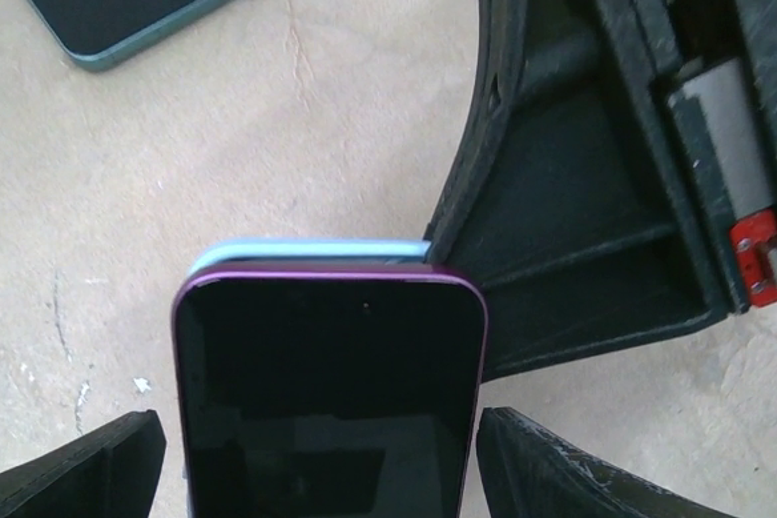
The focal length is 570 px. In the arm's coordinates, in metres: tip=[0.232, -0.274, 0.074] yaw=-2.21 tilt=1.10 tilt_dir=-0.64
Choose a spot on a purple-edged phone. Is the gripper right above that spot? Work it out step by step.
Purple-edged phone: pixel (329, 352)
Going straight down, the gripper lands at: (321, 421)
Gap right in the image ≈ 0.001 m
Gap up in the image ≈ 0.013 m
Image right, in the arm's axes = (cos(yaw), sin(yaw)) = (cos(-2.21), sin(-2.21)) = (-0.597, -0.803)
Image up, in the arm's axes = (-sin(yaw), cos(yaw)) = (0.803, -0.597)
Move = gap right * image right + gap up * image up = 0.001 * (-0.597, -0.803) + 0.013 * (0.803, -0.597) = (0.010, -0.009) m
New position = tip + move = (0.232, -0.274) + (0.010, -0.009) = (0.242, -0.283) m
Length of the move = sqrt(0.010^2 + (-0.009)^2) = 0.013 m
Lined up (within 0.02 m)? 0.013 < 0.02, so yes
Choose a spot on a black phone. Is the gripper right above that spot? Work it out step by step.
Black phone: pixel (105, 29)
Going straight down, the gripper lands at: (321, 421)
Gap right in the image ≈ -0.095 m
Gap up in the image ≈ 0.165 m
Image right, in the arm's axes = (cos(yaw), sin(yaw)) = (cos(-2.21), sin(-2.21)) = (-0.597, -0.803)
Image up, in the arm's axes = (-sin(yaw), cos(yaw)) = (0.803, -0.597)
Move = gap right * image right + gap up * image up = -0.095 * (-0.597, -0.803) + 0.165 * (0.803, -0.597) = (0.189, -0.022) m
New position = tip + move = (0.232, -0.274) + (0.189, -0.022) = (0.421, -0.296) m
Length of the move = sqrt(0.189^2 + (-0.022)^2) = 0.190 m
Lined up (within 0.02 m)? 0.190 >= 0.02, so no
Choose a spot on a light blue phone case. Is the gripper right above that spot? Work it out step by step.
Light blue phone case: pixel (395, 252)
Going straight down, the gripper lands at: (321, 421)
Gap right in the image ≈ 0.017 m
Gap up in the image ≈ 0.039 m
Image right, in the arm's axes = (cos(yaw), sin(yaw)) = (cos(-2.21), sin(-2.21)) = (-0.597, -0.803)
Image up, in the arm's axes = (-sin(yaw), cos(yaw)) = (0.803, -0.597)
Move = gap right * image right + gap up * image up = 0.017 * (-0.597, -0.803) + 0.039 * (0.803, -0.597) = (0.021, -0.037) m
New position = tip + move = (0.232, -0.274) + (0.021, -0.037) = (0.253, -0.311) m
Length of the move = sqrt(0.021^2 + (-0.037)^2) = 0.043 m
Lined up (within 0.02 m)? 0.043 >= 0.02, so no
